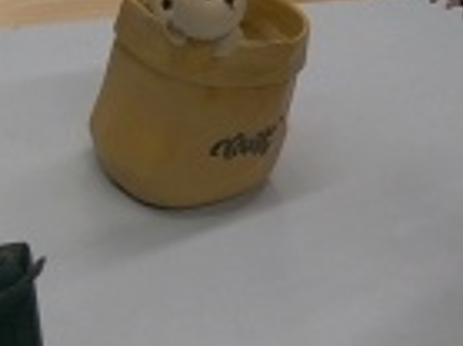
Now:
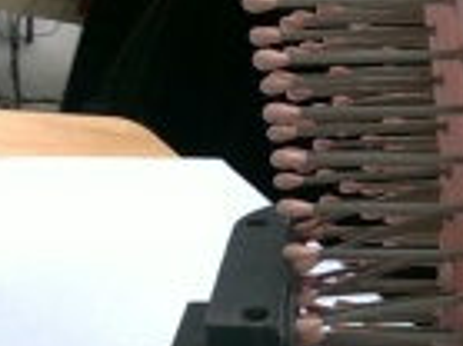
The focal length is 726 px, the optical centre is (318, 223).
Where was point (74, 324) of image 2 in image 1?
[385, 115]
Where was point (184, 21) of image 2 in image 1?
out of view
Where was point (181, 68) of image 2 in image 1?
out of view
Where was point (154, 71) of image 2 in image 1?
out of view
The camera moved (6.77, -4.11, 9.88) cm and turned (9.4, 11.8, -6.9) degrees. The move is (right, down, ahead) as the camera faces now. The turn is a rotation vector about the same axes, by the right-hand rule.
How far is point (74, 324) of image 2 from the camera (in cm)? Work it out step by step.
Match in image 1: (385, 115)
Lens distortion: small
Without the rotation = (385, 115) rotated by (-9.4, -11.8, 6.9) degrees = (240, 235)
Shift in x = 240 - 74 = 166 px
Pixels from centre = 240 - 318 = -78 px
Depth = (focal length * move right - pixels from centre * move ahead) / shift = (726 * 6.77 - (-78) * 9.88) / 166 = (4915.02 - (-770.64)) / 166 = 5685.66 / 166 = 34.3 cm
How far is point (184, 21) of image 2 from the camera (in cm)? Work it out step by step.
Match in image 1: out of view, so can't triangulate
Estimated depth ~ 140.5 cm
